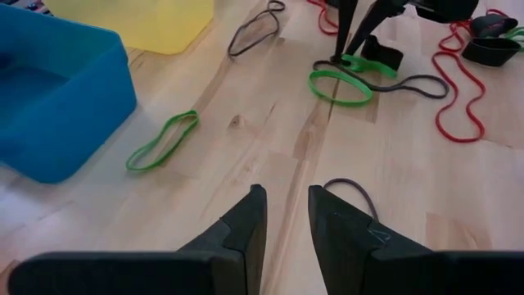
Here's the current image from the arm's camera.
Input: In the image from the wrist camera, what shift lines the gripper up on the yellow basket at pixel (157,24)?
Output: For the TCP to aim directly at the yellow basket, the required in-plane correction is 0.121 metres left and 0.084 metres up.
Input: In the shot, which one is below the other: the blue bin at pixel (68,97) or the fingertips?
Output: In the shot, the fingertips are below the blue bin at pixel (68,97).
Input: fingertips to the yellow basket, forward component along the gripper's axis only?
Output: Looking down the gripper's axis, the fingertips are behind the yellow basket by 0.204 metres.
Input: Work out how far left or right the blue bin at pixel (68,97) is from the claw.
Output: The left-right offset of the blue bin with respect to the end effector is 0.147 metres left.
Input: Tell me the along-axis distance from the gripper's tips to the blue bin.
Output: The forward offset of the blue bin from the gripper's fingertips along the gripper's pointing direction is 0.087 metres.
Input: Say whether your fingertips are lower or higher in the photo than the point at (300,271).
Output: In the photo, the fingertips appear higher than the point at (300,271).
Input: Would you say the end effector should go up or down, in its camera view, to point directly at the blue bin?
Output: Seen from the hand camera, aiming at the blue bin calls for a shift up.
